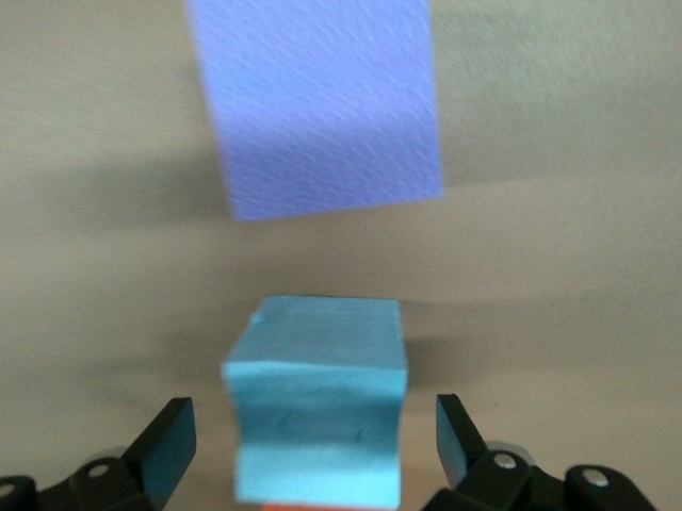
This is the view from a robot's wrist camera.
In this image, the depth of the spot at pixel (x=540, y=44) is roughly 14.5cm.
The spot at pixel (x=77, y=268) has a depth from the camera of 18.5cm.
The extra depth of the spot at pixel (x=442, y=285) over the spot at pixel (x=528, y=67) is 2.8cm.
From where the picture was taken, the spot at pixel (x=434, y=395) is about 19.2cm away.
In camera coordinates, the spot at pixel (x=127, y=144) has a depth of 16.6cm.
The real-world distance between the spot at pixel (x=442, y=285) and the spot at pixel (x=540, y=44) is approximately 9.7cm.
